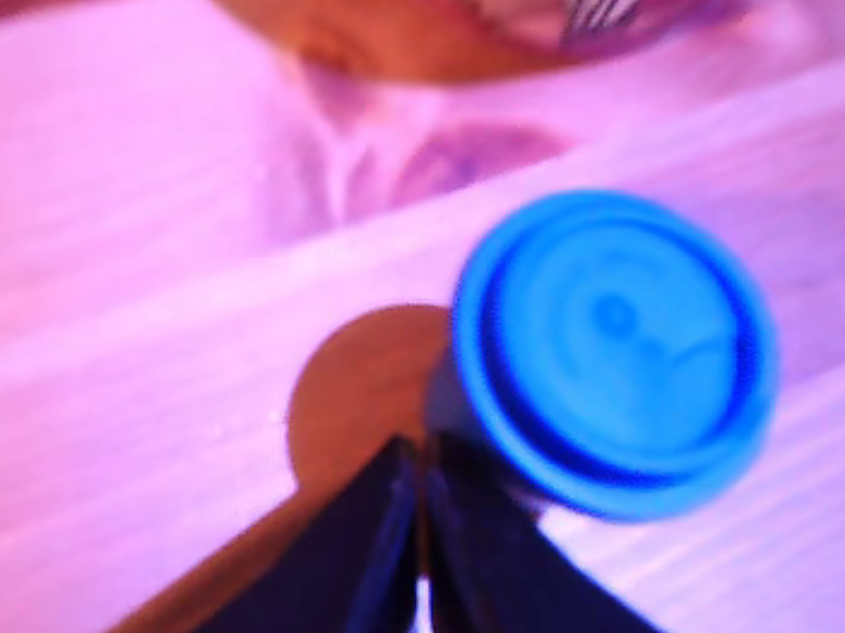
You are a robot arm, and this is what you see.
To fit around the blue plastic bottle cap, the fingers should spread 1.4 inches.
